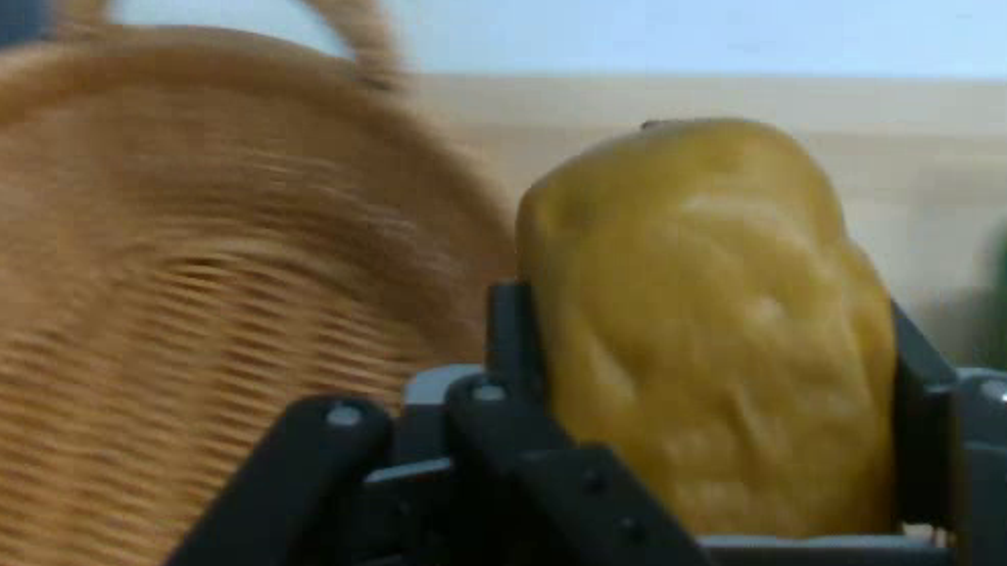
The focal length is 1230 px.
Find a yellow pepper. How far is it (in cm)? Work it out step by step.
Pixel: (705, 317)
Edges: (540, 327), (893, 327)
Apparent size = 893 - 540 = 353 px
Physical size ≈ 4.3 cm
Distance from the camera = focal length · physical size / apparent size = 1230 · 4.3 / 353 = 15.0 cm
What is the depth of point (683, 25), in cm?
45.0
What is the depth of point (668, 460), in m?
0.143
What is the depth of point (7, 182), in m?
0.389
